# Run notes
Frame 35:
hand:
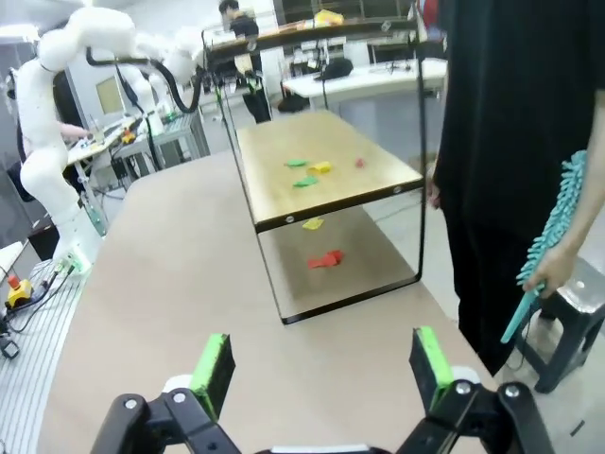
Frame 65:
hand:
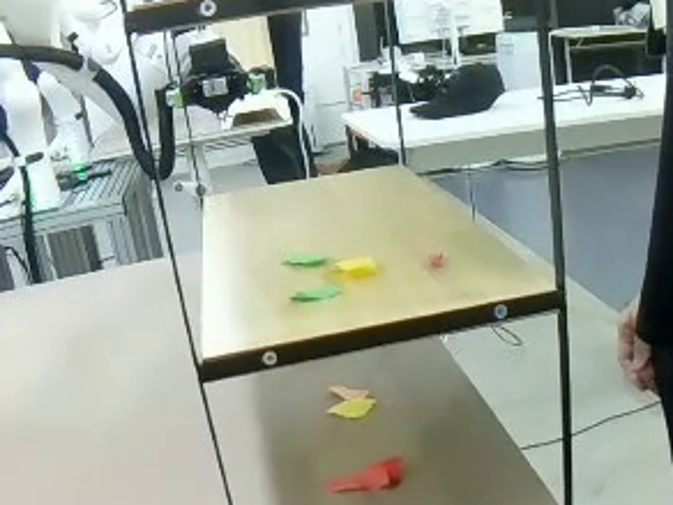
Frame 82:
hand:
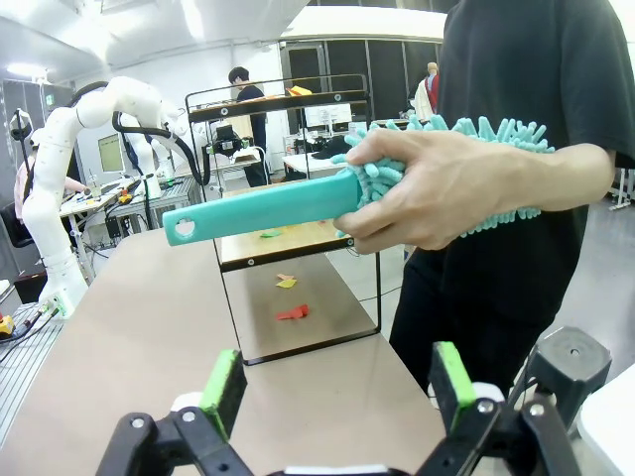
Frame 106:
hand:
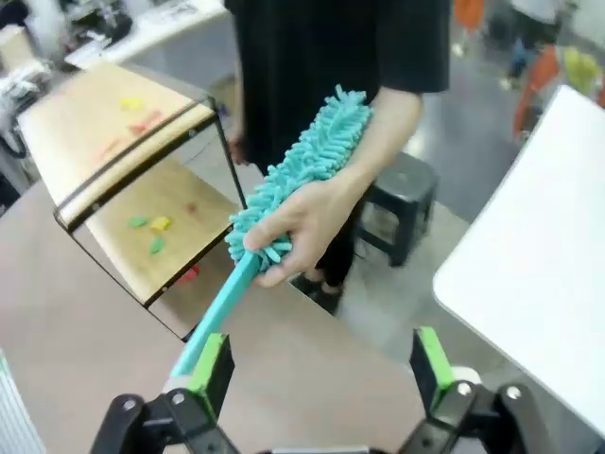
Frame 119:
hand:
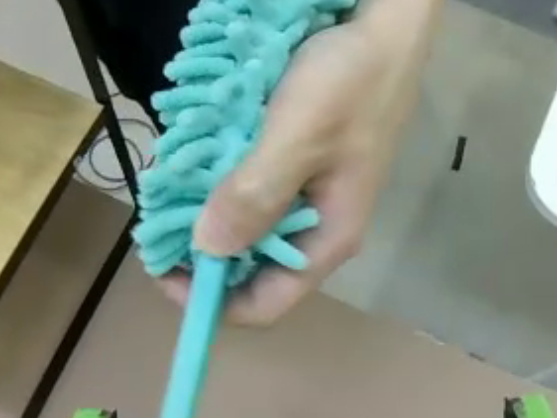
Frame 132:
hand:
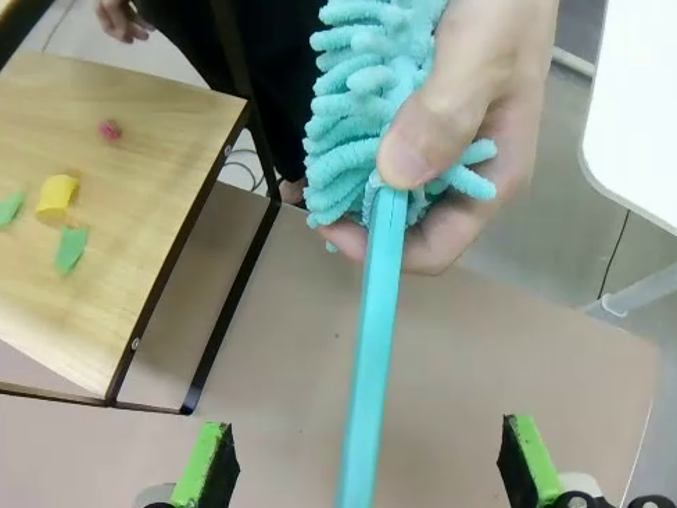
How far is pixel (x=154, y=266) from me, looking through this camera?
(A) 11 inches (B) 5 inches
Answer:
(A)
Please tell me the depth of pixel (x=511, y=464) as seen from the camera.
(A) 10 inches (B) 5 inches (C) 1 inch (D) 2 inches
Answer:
(B)
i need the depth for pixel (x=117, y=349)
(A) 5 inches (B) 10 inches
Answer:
(B)
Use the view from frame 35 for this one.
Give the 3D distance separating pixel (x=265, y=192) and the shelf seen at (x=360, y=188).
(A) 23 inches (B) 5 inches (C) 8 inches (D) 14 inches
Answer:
(B)
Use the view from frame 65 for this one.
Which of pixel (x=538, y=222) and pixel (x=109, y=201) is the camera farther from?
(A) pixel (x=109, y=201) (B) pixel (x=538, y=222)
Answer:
(B)
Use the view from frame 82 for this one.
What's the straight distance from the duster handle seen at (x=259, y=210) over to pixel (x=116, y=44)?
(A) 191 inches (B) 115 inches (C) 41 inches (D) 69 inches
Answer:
(A)
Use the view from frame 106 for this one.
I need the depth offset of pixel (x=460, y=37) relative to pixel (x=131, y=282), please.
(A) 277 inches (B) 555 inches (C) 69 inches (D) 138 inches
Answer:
(C)
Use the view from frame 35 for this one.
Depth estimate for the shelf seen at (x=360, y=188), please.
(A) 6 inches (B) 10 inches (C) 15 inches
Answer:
(C)
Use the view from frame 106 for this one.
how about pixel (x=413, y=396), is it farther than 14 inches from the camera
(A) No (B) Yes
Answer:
(B)
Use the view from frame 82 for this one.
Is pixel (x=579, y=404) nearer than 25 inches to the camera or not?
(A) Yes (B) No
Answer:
(B)
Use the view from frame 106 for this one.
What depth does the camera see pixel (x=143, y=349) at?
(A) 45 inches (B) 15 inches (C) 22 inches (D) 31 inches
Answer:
(C)
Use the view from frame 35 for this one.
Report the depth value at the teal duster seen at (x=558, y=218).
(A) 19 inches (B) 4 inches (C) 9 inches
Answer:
(A)
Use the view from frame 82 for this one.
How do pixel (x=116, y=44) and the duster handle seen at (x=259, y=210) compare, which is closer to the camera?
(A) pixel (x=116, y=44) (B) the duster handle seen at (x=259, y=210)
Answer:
(B)
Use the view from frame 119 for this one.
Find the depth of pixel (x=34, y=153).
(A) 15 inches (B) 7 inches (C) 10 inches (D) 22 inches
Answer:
(A)
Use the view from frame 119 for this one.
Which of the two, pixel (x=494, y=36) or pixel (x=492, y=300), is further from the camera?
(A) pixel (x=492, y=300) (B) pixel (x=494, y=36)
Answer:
(B)
